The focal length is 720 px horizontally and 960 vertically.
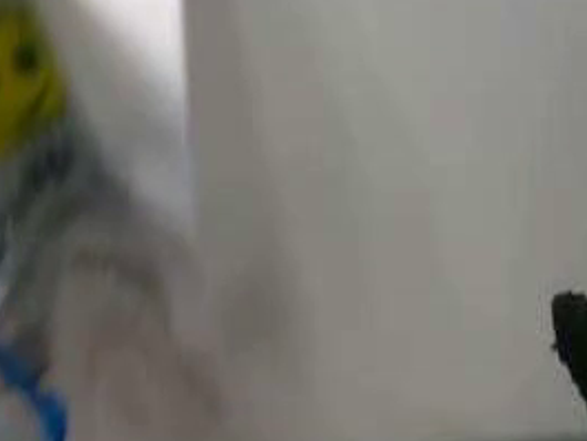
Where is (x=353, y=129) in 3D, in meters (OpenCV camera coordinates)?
(0.035, -0.042, 0.476)

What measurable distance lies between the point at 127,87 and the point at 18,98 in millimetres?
79

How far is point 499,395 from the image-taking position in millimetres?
556

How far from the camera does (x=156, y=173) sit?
401 millimetres

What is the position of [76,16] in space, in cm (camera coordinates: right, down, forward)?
(-11.9, -8.3, 38.7)

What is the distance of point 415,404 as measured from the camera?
1.857 ft

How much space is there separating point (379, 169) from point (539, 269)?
12.1 centimetres

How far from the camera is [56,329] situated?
48.9cm

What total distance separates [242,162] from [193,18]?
7.9 cm

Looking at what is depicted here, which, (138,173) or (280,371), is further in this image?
(280,371)

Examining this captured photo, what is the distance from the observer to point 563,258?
509mm

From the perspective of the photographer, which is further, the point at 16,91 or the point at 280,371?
the point at 280,371

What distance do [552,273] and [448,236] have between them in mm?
72

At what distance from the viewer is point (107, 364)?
1.812 feet

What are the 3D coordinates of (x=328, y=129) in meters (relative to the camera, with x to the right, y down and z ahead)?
(0.020, -0.043, 0.476)

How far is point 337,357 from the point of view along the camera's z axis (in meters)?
0.552

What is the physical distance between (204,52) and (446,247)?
0.190m

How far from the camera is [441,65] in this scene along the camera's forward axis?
0.458 m

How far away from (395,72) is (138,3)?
165 mm

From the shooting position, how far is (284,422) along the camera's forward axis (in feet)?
1.906
